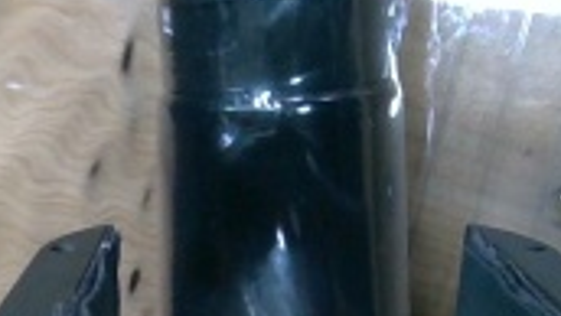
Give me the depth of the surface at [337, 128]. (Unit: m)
0.108
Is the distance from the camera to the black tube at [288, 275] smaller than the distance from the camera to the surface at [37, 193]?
yes
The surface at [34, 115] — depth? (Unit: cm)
16.4
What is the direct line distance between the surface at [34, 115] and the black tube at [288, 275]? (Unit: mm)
84
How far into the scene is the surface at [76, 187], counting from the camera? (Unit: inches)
6.3
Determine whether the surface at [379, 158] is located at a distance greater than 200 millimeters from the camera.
no
